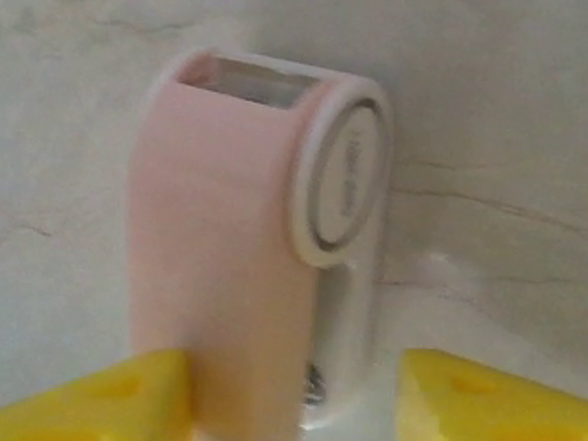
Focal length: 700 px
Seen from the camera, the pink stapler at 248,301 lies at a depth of 3.3 inches.
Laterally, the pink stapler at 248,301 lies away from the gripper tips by 0.2 inches left.
